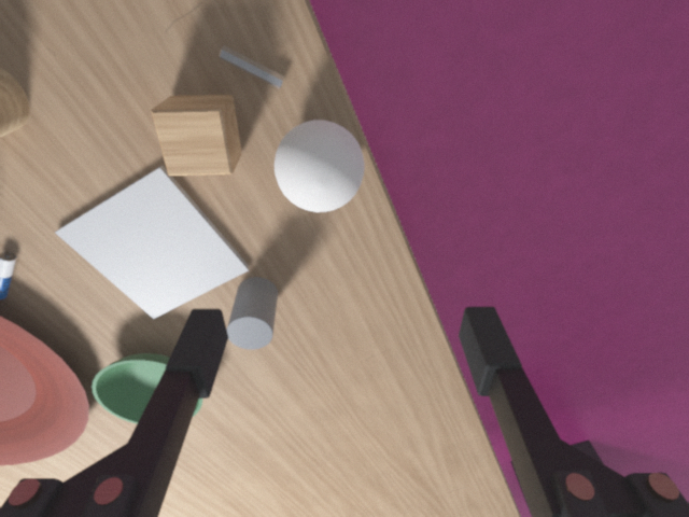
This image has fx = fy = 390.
Prompt: Report the distance the tile located at (154,243) lies ahead of the fingertips along the gripper's heading. In metres, please. Reply in plain English.
Response: The tile located at (154,243): 0.169 metres.

Prompt: For the next grasp on the battery located at (5,271), shift left or shift right? Reply in plain English.
Response: Left, I think.

Prompt: Is the bowl located at (130,385) located at the right of the gripper, in this picture? Return a boolean.
Response: false

Prompt: What lateral correction lines the TCP up with the block located at (198,134), in metres? Reply in plain English.
Response: Best guess: 0.082 metres left.

Prompt: 0.2 metres forward along the gripper axis — would that still leave it short of the bowl located at (130,385)? Return a boolean.
Response: false

Prompt: would 0.056 metres of forward travel leave the gripper short of the cylinder located at (253,313)
Return a boolean.
Response: true

Prompt: Give the lateral move that would center the gripper on the ball located at (319,166). In metres, please. Reply in plain English.
Response: Looks like 0.013 metres left.

